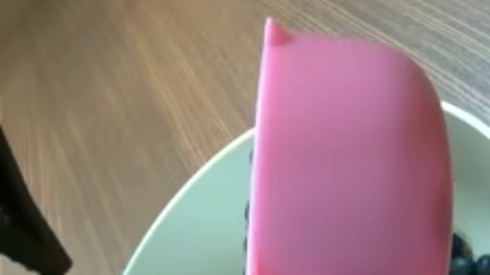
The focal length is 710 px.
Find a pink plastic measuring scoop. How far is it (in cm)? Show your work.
Position in the image: (347, 247)
Edge pixels: (249, 208), (451, 221)
Size in pixels = sqrt((451 - 249)^2 + (221 - 208)^2) = 202 px
Real size: about 3.6 cm
Distance from the camera = focal length * real size / size in pixels = 710 * 3.6 / 202 = 12.7 cm
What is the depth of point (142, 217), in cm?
46.7
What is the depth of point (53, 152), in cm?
62.0
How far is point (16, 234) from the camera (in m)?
0.26
